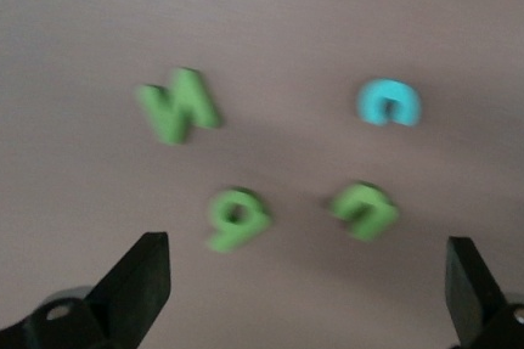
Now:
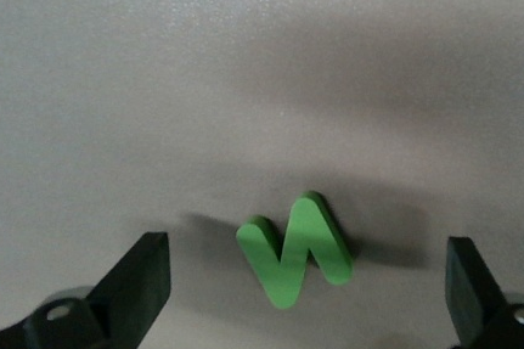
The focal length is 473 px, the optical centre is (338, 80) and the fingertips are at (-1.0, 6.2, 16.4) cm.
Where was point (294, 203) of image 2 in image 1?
[178, 72]
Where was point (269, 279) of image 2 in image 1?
[160, 123]
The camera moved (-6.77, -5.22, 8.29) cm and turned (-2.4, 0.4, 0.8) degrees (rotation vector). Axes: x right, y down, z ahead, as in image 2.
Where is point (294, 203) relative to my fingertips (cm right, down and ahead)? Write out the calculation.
Same point in image 1: (178, 72)
Lens distortion: small
Corrected for the turn = (178, 72) rotated by (2.4, -0.4, -0.8) degrees = (174, 54)
Shift in y = 54 − 203 = -149 px
Pixels from centre = 54 − 80 = -26 px
Depth = (focal length × move down − pixels from centre × move ahead) ÷ shift = (473 × (-5.22) − (-26) × 8.29) ÷ (-149) = (-2469.06 − (-215.54)) ÷ (-149) = -2253.52 ÷ (-149) = 15.1 cm
Right of the camera = (x − centre x) × depth ÷ focal length = (294 − 338) × 15.1 ÷ 473 = -1.4 cm
Down from the camera = (y − centre y) × depth ÷ focal length = (203 − 80) × 15.1 ÷ 473 = 3.9 cm
Offset = (right, down, depth) − fingertips = (-1.4, 3.9, 15.1) − (-1.0, 6.2, 16.4) = (-0.4, -2.3, -1.3) cm
Between the fingers? no
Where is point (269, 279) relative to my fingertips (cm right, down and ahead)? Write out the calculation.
Same point in image 1: (160, 123)
Lens distortion: small
Corrected for the turn = (160, 123) rotated by (2.4, -0.4, -0.8) degrees = (157, 106)
Shift in y = 106 − 279 = -173 px
Pixels from centre = 106 − 80 = 26 px
Depth = (focal length × move down − pixels from centre × move ahead) ÷ shift = (473 × (-5.22) − 26 × 8.29) ÷ (-173) = (-2469.06 − 215.54) ÷ (-173) = -2684.6 ÷ (-173) = 15.5 cm
Right of the camera = (x − centre x) × depth ÷ focal length = (269 − 338) × 15.5 ÷ 473 = -2.3 cm
Down from the camera = (y − centre y) × depth ÷ focal length = (279 − 80) × 15.5 ÷ 473 = 6.5 cm
Offset = (right, down, depth) − fingertips = (-2.3, 6.5, 15.5) − (-1.0, 6.2, 16.4) = (-1.3, 0.3, -0.9) cm
Between the fingers? yes
